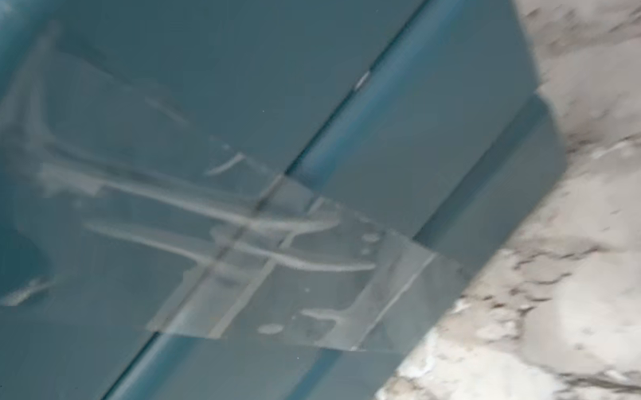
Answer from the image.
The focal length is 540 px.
[request] What is the true 3D distance from the spot at pixel (158, 114) to the spot at pixel (351, 130)?
[reply] About 1.9 in.
[request] For the spot at pixel (158, 114) and the spot at pixel (611, 184), whose distance to the camera is larger?
[reply] The spot at pixel (611, 184).
[request] Answer this for the image: the spot at pixel (411, 246) closer to the camera than the spot at pixel (100, 266)? Reply YES or NO.
[reply] NO.
[request] distance camera the spot at pixel (351, 130)
[reply] About 4.8 in.
[request] What's the distance to the spot at pixel (264, 262) from the camera position?
[reply] About 5.3 in.
[request] How far back from the lens is the spot at pixel (111, 363)?
[reply] About 4.8 in.
[request] How far is the spot at pixel (611, 184) to the spot at pixel (411, 246)?
[reply] About 4.4 in.
